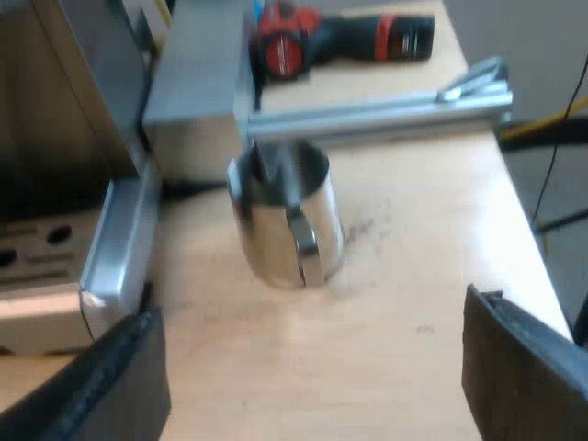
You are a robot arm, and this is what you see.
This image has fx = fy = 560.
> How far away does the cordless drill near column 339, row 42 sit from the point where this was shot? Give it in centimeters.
62.0cm
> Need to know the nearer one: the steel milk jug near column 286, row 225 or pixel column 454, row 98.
the steel milk jug near column 286, row 225
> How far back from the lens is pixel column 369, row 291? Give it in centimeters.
41.2cm
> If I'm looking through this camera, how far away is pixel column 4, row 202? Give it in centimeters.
45.5cm
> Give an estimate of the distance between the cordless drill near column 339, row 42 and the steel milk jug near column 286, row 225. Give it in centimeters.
33.3cm
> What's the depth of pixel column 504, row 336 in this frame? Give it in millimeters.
93mm
